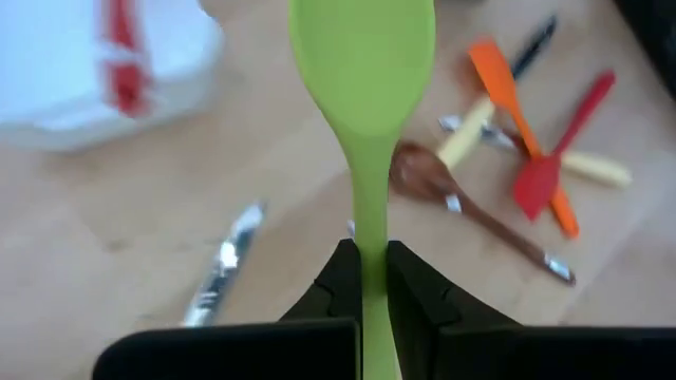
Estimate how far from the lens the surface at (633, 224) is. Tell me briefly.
35.0 centimeters or so.

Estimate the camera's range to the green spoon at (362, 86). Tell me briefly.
8.7 centimeters or so.

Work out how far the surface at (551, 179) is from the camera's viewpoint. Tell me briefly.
Estimated at 30.4 centimeters.

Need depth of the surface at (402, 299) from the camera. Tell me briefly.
7.8 centimeters, roughly.

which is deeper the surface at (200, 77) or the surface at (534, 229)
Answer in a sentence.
The surface at (534, 229) is deeper.

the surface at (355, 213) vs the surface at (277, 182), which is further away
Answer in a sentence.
The surface at (277, 182) is deeper.

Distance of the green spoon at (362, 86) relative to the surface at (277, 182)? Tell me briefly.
Somewhere around 17.4 centimeters.

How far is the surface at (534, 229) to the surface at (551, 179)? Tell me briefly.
Around 4.8 centimeters.

